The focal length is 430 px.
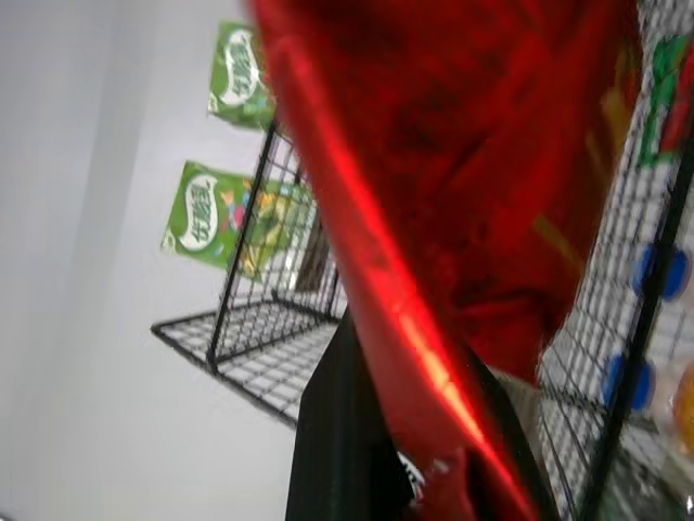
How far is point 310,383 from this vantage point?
7.5 cm

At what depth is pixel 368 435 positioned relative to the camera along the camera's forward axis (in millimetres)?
62

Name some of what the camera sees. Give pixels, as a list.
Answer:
- red foil [457, 197]

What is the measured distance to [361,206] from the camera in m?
0.066

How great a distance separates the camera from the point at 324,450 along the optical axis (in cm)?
6.2

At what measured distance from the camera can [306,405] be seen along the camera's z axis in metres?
0.071

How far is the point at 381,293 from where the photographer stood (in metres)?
0.065
